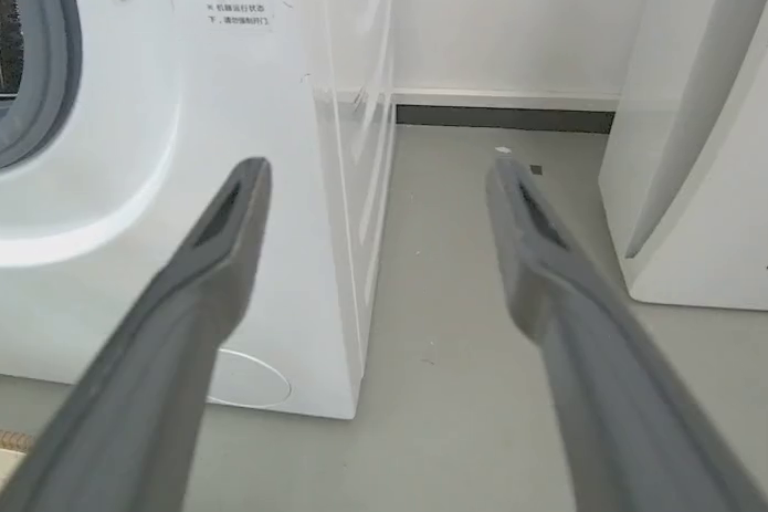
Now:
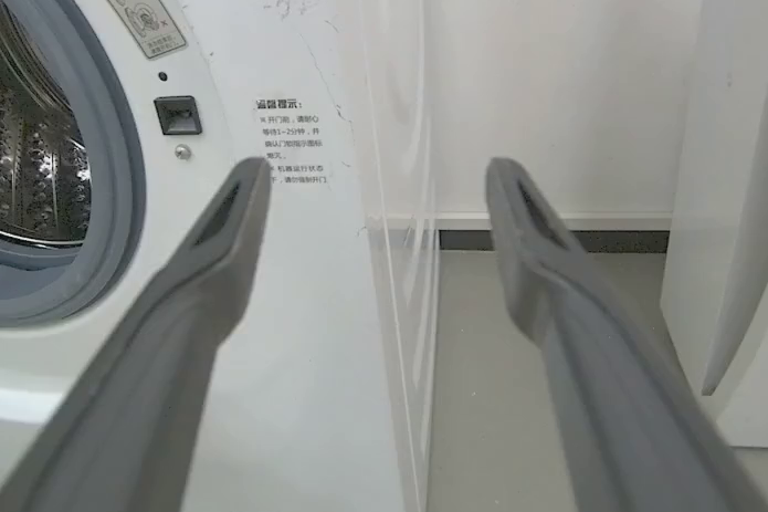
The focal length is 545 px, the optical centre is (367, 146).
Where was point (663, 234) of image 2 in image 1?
[609, 116]
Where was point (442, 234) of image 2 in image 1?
[399, 109]
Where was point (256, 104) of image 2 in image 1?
out of view
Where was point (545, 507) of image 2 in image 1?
[475, 350]
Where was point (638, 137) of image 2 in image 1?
[598, 19]
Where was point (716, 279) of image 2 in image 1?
[652, 154]
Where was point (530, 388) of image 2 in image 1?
[472, 251]
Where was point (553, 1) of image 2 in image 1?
out of view
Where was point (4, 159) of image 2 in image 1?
out of view
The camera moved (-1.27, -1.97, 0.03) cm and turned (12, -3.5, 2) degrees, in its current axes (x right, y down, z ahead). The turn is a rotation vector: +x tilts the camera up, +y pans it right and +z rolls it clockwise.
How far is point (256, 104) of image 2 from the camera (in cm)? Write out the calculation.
Same point in image 1: out of view, so can't triangulate
Estimated depth ≈ 26.0 cm
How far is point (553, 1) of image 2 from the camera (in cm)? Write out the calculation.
Same point in image 1: out of view, so can't triangulate
Estimated depth ≈ 70.8 cm
